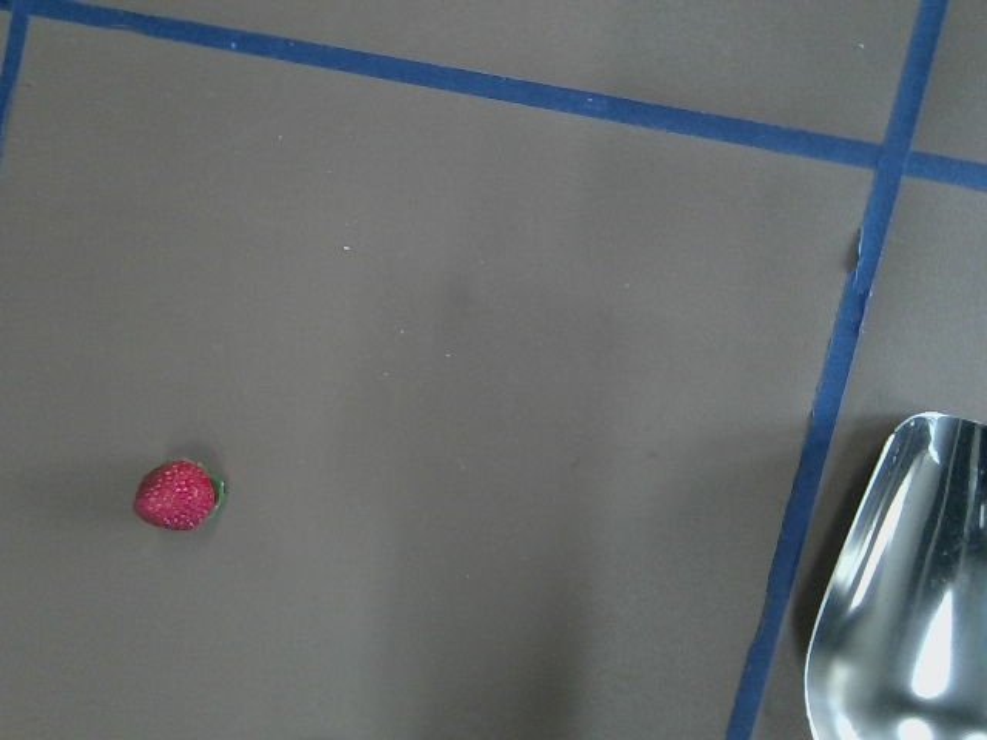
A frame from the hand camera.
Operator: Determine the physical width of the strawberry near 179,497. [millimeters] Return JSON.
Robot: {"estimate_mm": 33}
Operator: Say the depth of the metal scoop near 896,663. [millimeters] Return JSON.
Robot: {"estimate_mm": 270}
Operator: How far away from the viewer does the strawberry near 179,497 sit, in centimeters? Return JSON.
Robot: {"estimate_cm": 30.9}
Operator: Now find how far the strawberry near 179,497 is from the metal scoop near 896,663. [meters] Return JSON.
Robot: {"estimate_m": 0.297}
